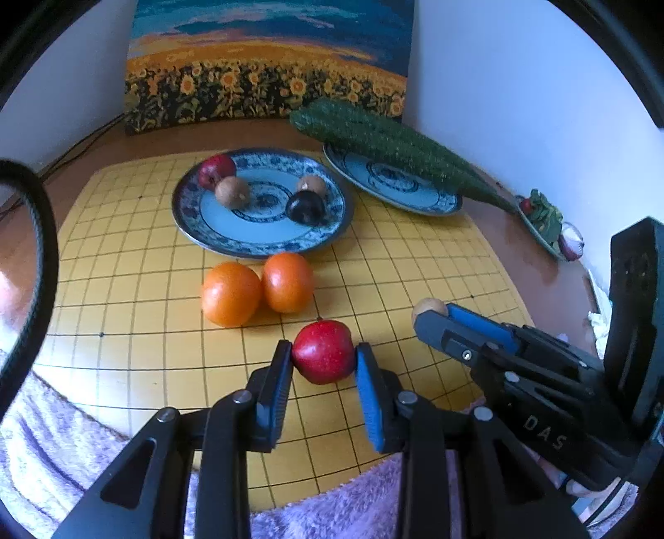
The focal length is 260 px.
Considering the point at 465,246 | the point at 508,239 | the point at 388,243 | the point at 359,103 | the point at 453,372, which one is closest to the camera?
the point at 453,372

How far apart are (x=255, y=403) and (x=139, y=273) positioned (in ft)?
0.430

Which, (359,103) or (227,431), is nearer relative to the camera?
(227,431)

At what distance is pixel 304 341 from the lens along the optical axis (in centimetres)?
11.0

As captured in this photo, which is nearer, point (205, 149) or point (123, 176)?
point (123, 176)

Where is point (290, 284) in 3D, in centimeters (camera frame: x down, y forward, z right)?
(0.1, 13.3, -1.6)

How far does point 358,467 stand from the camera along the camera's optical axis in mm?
108

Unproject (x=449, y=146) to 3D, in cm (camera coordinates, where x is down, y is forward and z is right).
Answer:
(-30.6, 45.7, 29.0)

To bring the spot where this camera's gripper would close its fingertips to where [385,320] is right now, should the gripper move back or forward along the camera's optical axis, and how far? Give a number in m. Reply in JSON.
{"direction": "forward", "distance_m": 0.034}

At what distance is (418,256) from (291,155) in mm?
159

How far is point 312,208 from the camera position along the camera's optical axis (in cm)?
17.9

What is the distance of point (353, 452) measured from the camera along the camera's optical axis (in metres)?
0.112

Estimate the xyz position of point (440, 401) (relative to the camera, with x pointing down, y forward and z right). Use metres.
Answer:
(0.076, 0.138, 0.077)

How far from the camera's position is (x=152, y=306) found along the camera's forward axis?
5.24 inches

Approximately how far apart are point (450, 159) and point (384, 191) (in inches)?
4.35

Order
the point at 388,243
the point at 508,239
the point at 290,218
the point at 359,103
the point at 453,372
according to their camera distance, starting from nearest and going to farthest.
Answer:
the point at 453,372 → the point at 290,218 → the point at 388,243 → the point at 508,239 → the point at 359,103

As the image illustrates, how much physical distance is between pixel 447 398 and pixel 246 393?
0.130m

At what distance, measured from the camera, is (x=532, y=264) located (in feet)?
0.893

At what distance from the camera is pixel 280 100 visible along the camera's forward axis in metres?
0.321

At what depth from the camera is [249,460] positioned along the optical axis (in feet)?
0.326

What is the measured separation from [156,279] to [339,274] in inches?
5.00

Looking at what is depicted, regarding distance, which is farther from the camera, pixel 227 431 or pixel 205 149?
pixel 205 149

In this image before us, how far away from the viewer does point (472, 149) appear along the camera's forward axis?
0.429 metres

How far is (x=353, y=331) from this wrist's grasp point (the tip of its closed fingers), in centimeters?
3.3

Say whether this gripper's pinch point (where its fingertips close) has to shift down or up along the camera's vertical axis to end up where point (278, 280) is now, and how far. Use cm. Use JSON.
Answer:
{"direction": "up", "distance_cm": 3.6}

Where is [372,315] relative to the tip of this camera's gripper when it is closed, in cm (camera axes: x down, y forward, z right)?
(-1.3, 3.4, 3.4)

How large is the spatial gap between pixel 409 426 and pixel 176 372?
11.7cm
